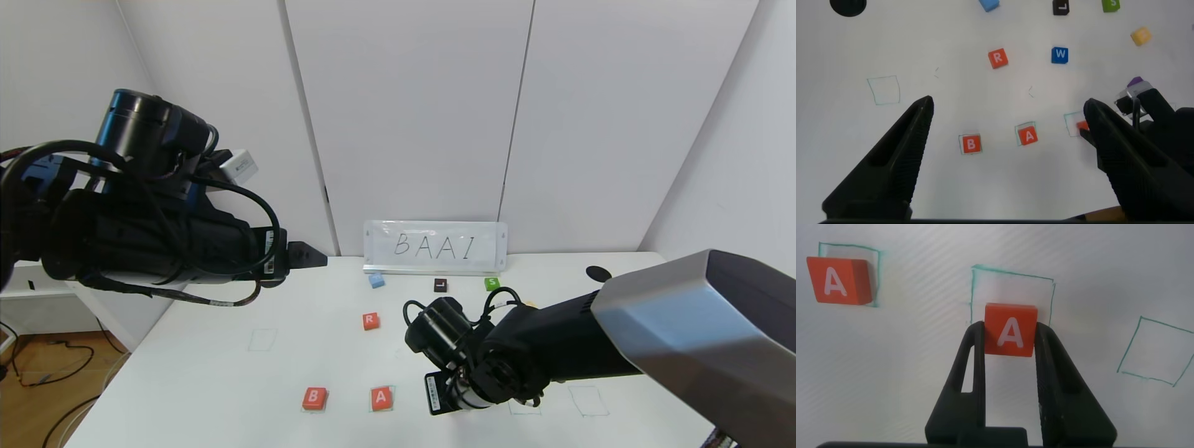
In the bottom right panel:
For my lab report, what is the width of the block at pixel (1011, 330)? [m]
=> about 0.028 metres
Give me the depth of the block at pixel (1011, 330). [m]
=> about 0.114 metres
